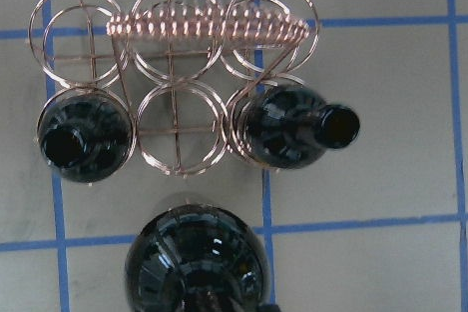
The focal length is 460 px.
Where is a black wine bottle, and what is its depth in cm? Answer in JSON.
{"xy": [85, 132], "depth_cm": 27.7}
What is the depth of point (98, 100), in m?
0.35
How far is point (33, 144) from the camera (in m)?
0.52
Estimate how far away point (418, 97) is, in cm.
54.6
